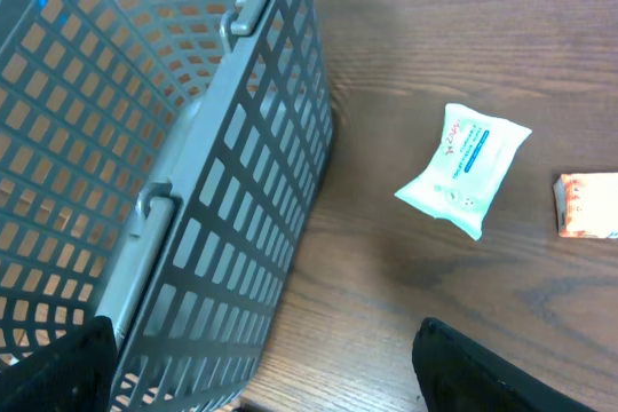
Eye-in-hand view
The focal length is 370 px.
<question>Relative to the TCP, is the orange snack packet at (587, 192) off to the right? Reply YES or NO.</question>
<answer>YES</answer>
<question>How much does the wrist need to advance for the fingertips to be even with the orange snack packet at (587, 192) (cm)?</question>
<answer>21.9 cm</answer>
<question>How far are the pincers' tips from the pale teal plastic wipes packet at (453, 190) (cm)?</question>
<answer>33.3 cm</answer>
